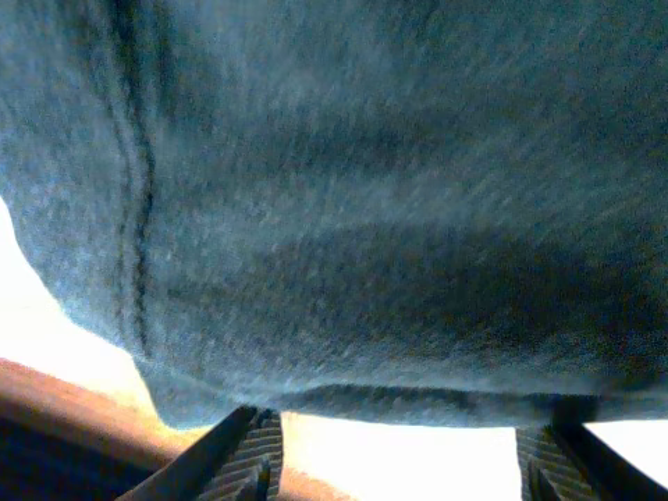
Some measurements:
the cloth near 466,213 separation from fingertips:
5.5 cm.
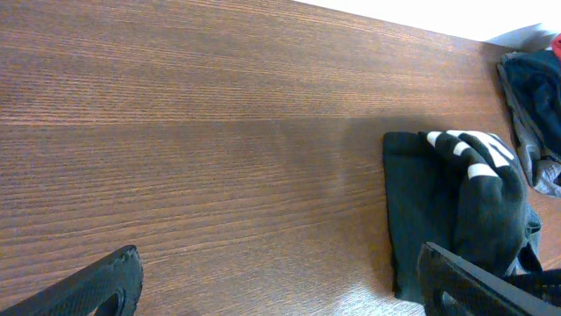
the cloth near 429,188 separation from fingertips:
30.0 cm.
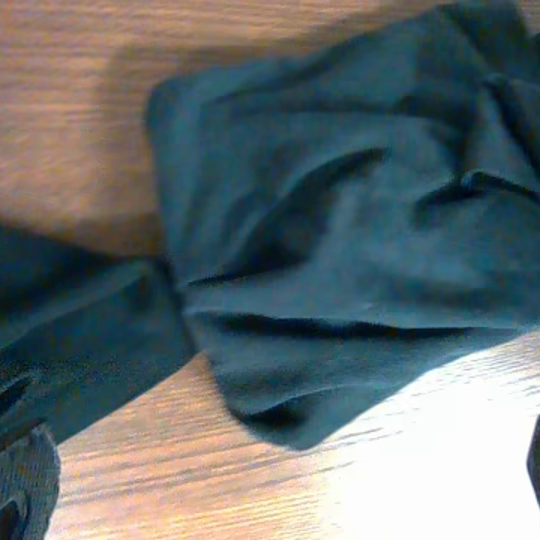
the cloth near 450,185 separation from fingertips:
16.1 cm.
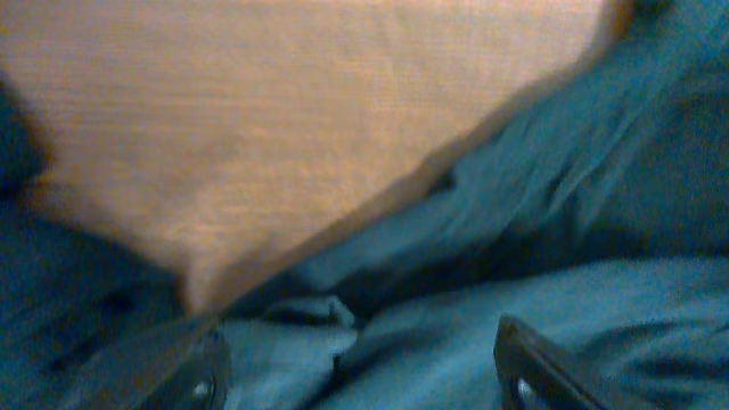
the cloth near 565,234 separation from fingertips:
19.4 cm.
